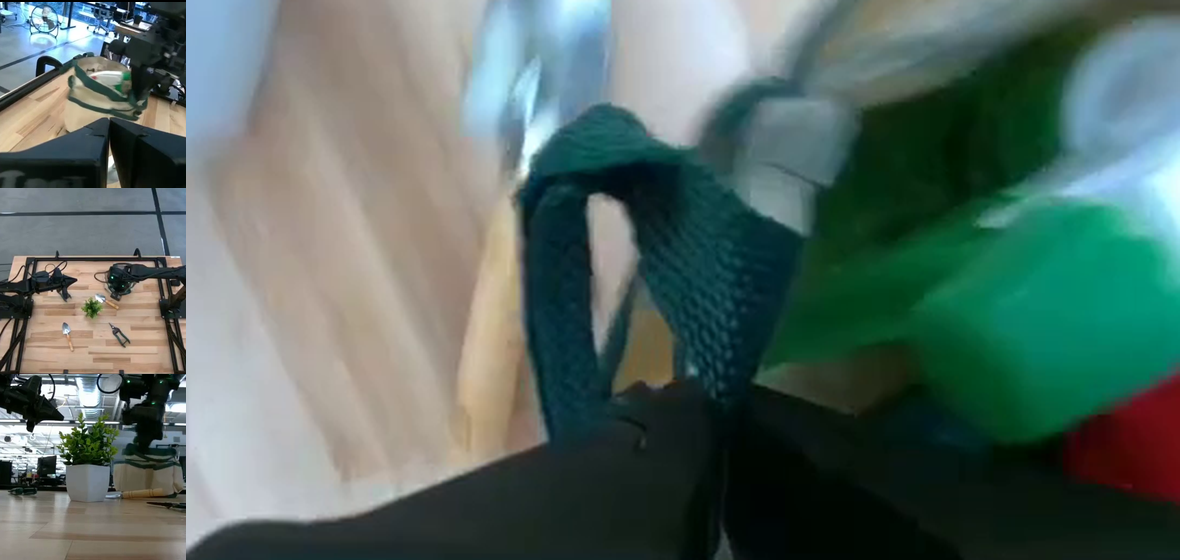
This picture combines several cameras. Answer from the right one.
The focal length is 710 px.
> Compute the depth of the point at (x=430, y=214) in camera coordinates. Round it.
22 centimetres.
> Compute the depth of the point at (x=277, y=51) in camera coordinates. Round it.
21 centimetres.
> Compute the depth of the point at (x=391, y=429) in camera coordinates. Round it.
22 centimetres.
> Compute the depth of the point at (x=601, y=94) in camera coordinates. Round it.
21 centimetres.
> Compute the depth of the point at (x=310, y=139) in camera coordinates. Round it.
22 centimetres.
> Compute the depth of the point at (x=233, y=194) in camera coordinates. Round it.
22 centimetres.
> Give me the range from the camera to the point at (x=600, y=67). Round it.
21 centimetres.
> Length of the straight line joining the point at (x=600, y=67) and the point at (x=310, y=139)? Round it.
9 centimetres.
